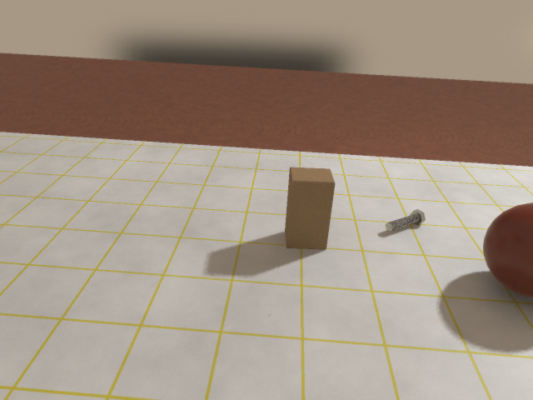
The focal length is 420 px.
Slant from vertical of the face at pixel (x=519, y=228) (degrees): 40°
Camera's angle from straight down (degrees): 62°
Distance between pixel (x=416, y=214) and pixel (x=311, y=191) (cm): 12.3 centimeters
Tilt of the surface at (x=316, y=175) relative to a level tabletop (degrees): 0°
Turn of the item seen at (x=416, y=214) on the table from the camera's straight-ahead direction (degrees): 57°
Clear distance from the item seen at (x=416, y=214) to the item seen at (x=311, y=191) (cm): 5.6 centimeters
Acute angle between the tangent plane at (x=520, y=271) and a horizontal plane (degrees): 88°
